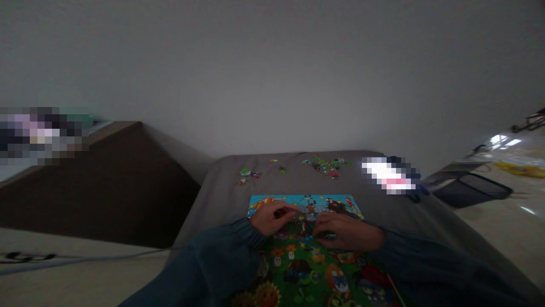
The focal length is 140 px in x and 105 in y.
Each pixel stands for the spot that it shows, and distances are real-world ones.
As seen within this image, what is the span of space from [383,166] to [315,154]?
0.234 metres

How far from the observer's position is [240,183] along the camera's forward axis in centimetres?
45.2

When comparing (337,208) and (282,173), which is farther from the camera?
(282,173)

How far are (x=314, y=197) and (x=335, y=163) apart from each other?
21.2 centimetres

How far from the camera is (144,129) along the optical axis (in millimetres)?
471

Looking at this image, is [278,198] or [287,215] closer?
[287,215]

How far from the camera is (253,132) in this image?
61.2 centimetres

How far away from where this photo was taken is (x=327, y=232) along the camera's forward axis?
0.317 metres

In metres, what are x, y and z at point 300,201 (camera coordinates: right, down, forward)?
(0.070, 0.183, 0.392)

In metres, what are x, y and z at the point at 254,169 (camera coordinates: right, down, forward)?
(-0.083, 0.076, 0.505)

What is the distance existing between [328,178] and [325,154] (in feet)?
0.499

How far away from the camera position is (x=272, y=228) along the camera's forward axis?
27.7 centimetres

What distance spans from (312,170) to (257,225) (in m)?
0.300

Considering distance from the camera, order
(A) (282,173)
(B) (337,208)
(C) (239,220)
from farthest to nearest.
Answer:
(A) (282,173)
(B) (337,208)
(C) (239,220)

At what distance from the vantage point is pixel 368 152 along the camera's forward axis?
22.91 inches

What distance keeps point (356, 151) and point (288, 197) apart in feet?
1.319

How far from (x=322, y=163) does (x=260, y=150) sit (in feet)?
0.880

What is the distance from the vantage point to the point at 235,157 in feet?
1.885

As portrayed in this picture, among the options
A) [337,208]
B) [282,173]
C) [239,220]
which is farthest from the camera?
[282,173]

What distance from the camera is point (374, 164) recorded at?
18.94 inches

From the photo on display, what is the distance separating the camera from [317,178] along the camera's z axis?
0.464m

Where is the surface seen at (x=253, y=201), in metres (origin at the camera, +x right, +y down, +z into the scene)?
(-0.067, 0.183, 0.399)

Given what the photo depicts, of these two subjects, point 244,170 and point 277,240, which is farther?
point 244,170
